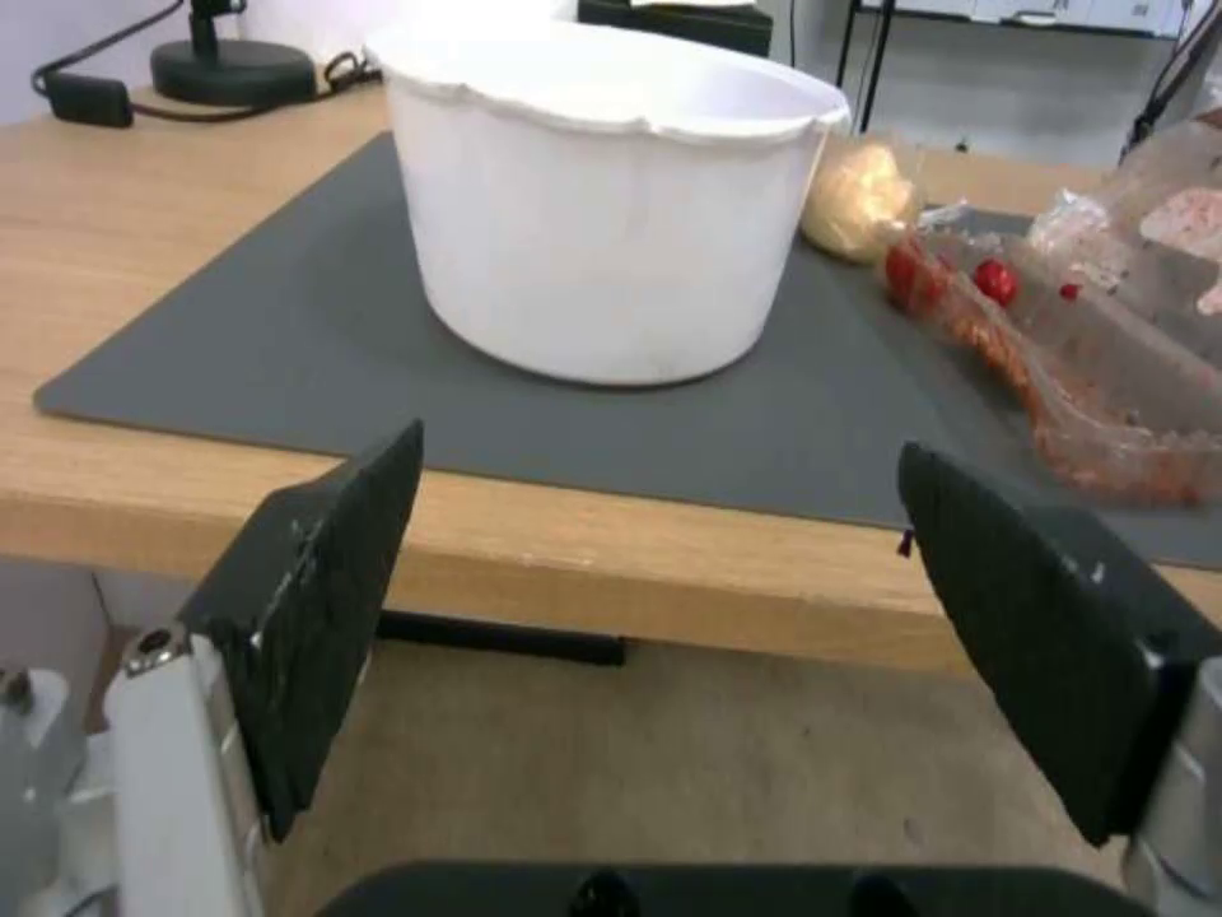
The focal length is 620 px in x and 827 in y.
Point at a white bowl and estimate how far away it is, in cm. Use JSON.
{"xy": [609, 180], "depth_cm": 22.7}
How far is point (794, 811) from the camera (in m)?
1.032
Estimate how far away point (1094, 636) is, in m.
0.079
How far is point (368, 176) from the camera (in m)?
0.451
